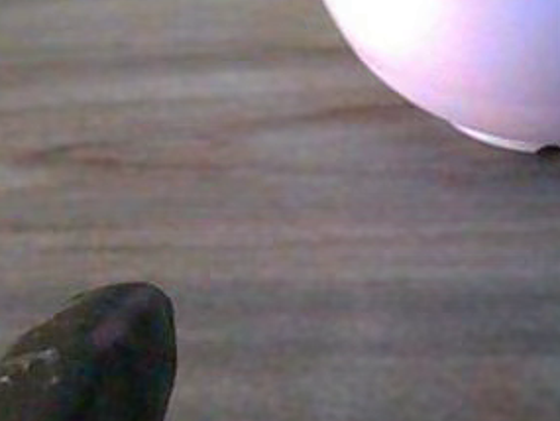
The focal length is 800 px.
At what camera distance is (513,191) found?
0.192 metres

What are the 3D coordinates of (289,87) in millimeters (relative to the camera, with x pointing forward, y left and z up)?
(248, -4, 37)

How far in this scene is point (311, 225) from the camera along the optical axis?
0.193 meters

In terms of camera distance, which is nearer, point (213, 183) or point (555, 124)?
point (555, 124)

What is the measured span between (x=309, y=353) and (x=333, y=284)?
0.021 m

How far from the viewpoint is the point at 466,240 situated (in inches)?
7.10

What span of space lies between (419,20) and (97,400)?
11.5cm

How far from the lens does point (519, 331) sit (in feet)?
0.512

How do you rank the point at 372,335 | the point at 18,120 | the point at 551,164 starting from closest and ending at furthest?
the point at 372,335 → the point at 551,164 → the point at 18,120

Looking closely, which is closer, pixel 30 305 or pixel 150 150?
pixel 30 305

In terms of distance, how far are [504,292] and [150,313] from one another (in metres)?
0.095

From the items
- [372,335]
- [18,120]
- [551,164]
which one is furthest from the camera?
[18,120]

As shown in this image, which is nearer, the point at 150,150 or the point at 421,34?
the point at 421,34

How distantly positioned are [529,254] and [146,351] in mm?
109

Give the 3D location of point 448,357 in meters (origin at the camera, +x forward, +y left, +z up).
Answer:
(0.153, -0.033, -0.029)

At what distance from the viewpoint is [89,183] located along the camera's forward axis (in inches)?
8.61

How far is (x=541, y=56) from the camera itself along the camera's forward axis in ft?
0.528

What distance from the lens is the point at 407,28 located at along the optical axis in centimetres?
16.7

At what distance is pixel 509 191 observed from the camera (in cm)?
19.3

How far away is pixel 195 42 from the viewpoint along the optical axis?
0.284 metres

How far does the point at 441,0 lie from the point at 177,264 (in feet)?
0.268

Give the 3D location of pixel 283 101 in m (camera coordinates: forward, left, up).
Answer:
(0.242, -0.002, 0.032)
